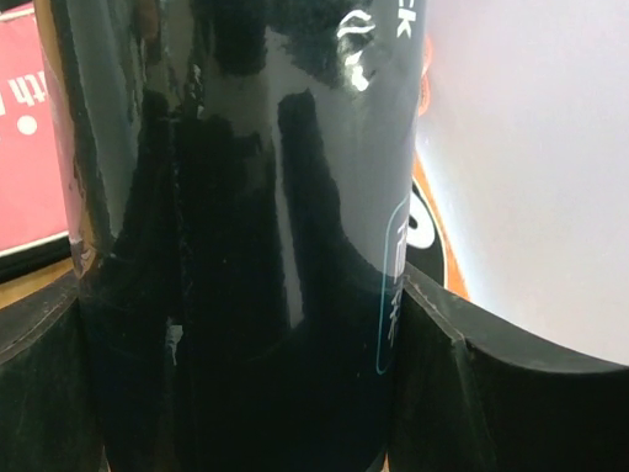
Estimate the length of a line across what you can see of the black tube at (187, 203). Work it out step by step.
True size ≈ 5.6 cm
Opposite edges: (68, 203), (406, 203)
Size in the image = 406 - 68 = 338 px
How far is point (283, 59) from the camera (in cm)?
6.8
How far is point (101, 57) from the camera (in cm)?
7.0
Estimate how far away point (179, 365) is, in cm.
8.5
